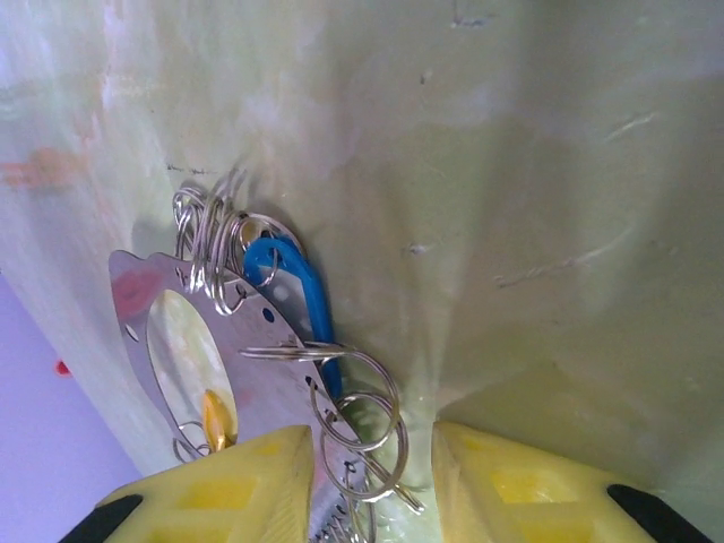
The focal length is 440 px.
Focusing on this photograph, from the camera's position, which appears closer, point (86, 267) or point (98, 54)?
point (98, 54)

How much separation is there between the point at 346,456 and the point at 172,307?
3.68 inches

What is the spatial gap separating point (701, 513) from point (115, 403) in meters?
0.434

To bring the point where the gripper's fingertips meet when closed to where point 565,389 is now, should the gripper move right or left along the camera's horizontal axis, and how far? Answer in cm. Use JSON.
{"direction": "right", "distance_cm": 2.9}

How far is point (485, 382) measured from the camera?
0.077 metres

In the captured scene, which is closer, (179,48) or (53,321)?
(179,48)

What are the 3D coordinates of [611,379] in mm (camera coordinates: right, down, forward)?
(34, 15, 60)

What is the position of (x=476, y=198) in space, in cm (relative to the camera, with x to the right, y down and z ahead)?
(1.6, -1.0, 6.2)

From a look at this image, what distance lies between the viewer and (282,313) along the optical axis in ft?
0.348

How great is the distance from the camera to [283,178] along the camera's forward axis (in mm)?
88

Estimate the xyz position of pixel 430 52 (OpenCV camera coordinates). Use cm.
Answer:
(0.8, -2.8, 5.6)

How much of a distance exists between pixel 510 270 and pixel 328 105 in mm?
39

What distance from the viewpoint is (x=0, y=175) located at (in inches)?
10.68

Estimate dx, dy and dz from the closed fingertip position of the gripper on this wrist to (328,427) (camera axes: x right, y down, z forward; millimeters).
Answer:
(-11, 2, 16)

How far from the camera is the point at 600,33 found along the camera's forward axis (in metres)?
0.044

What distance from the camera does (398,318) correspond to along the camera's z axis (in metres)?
0.084

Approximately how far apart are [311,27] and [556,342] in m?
0.060

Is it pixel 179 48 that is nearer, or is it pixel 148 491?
pixel 148 491

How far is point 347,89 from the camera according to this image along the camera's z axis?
0.222 feet

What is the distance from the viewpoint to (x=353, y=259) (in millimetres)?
85

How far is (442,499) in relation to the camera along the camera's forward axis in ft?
0.267

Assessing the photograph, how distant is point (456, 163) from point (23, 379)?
720mm

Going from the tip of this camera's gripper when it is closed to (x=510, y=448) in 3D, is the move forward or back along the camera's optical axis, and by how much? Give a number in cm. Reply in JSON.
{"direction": "back", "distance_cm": 1.7}

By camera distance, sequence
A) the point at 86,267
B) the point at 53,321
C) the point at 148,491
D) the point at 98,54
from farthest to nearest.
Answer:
the point at 53,321, the point at 86,267, the point at 98,54, the point at 148,491

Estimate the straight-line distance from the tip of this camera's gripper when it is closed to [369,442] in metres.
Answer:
0.020

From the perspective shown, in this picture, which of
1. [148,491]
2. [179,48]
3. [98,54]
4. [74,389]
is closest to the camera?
[148,491]

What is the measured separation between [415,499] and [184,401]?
5.74 inches
